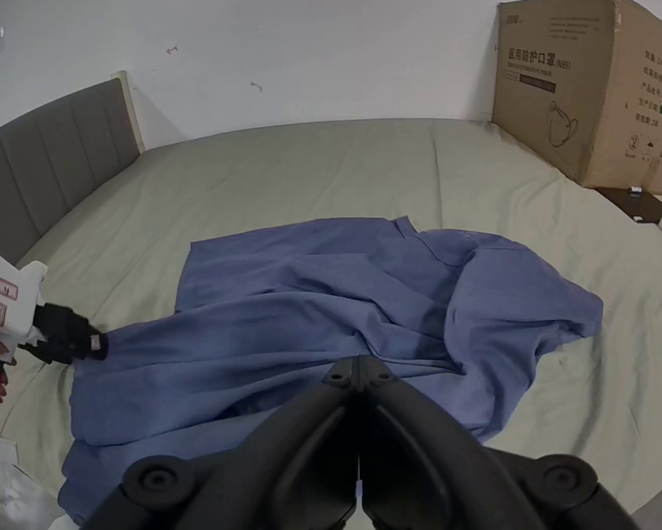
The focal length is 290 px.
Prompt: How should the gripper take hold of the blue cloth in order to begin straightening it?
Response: Pinch the cloth gently at an edge and pull it slowly outward to smooth the wrinkles.

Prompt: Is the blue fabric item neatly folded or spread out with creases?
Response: Spread out with creases

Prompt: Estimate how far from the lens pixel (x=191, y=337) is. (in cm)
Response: 27.9

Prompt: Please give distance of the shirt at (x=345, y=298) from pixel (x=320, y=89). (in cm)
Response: 92.6

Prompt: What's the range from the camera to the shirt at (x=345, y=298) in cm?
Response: 30.7

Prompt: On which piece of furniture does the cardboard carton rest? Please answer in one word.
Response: Bed

